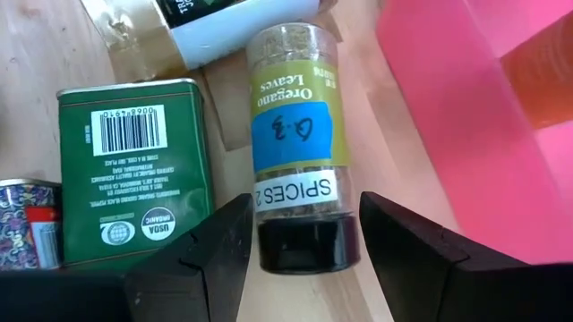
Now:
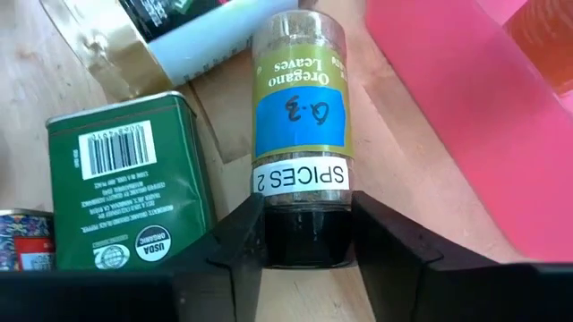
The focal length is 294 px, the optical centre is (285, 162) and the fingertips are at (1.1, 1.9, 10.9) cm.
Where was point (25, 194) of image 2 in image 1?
[23, 157]
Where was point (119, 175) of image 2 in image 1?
[130, 156]
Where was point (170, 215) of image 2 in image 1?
[176, 199]
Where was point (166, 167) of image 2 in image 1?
[176, 153]
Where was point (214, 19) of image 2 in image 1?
[236, 13]
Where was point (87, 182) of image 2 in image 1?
[97, 159]
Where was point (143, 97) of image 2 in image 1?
[159, 81]
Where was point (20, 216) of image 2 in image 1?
[30, 186]
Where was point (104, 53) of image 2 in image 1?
[127, 33]
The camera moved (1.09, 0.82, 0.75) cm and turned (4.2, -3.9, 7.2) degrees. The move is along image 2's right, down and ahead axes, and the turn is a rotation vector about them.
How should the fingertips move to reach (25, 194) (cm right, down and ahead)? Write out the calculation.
In image 1: (23, 157)
Lens distortion: small
Without the rotation = (23, 157) rotated by (-4.2, 3.9, -7.2) degrees = (58, 208)
Parallax in x = 58 - 25 = 33 px
Pixels from centre = 58 - 285 = -227 px
Depth = (focal length × move right - pixels from centre × move ahead) / parallax = (294 × 1.09 - (-227) × 0.75) / 33 = (320.46 - (-170.25)) / 33 = 490.71 / 33 = 14.9 cm
Right of the camera ≈ -13.4 cm
Down from the camera ≈ 1.7 cm
From the fingertips = (right, down, depth) - fingertips = (-13.4, 1.7, 14.9) - (1.1, 1.9, 10.9) = (-14.5, -0.2, 4.0) cm
Between the fingers? no
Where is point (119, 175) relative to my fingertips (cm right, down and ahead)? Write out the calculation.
In image 1: (130, 156)
Lens distortion: small
Without the rotation = (130, 156) rotated by (-4.2, 3.9, -7.2) degrees = (156, 195)
Parallax in x = 156 - 119 = 37 px
Pixels from centre = 156 - 285 = -129 px
Depth = (focal length × move right - pixels from centre × move ahead) / parallax = (294 × 1.09 - (-129) × 0.75) / 37 = (320.46 - (-96.75)) / 37 = 417.21 / 37 = 11.3 cm
Right of the camera = (x - centre x) × depth / focal length = (119 - 285) × 11.3 / 294 = -6.4 cm
Down from the camera = (y - centre y) × depth / focal length = (175 - 162) × 11.3 / 294 = 0.5 cm
From the fingertips = (right, down, depth) - fingertips = (-6.4, 0.5, 11.3) - (1.1, 1.9, 10.9) = (-7.5, -1.4, 0.4) cm
Between the fingers? no
